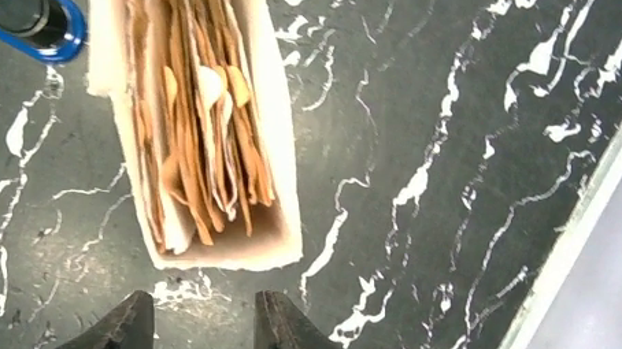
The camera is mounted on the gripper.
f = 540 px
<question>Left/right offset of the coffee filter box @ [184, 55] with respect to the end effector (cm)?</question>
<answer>Left: 0.8 cm</answer>
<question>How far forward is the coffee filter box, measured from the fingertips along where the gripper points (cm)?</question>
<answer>About 10.1 cm</answer>
